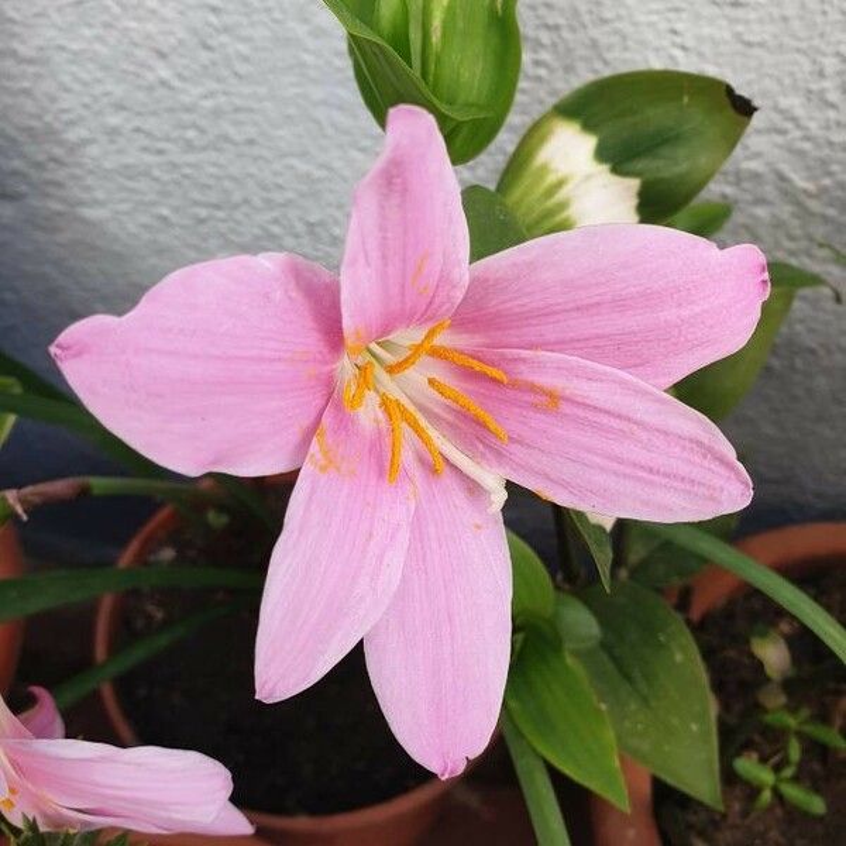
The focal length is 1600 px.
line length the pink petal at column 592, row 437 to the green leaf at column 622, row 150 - 6.1 cm
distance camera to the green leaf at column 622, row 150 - 24.4 cm
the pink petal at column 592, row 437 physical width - 1.8 cm
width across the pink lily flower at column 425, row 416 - 8.0 cm
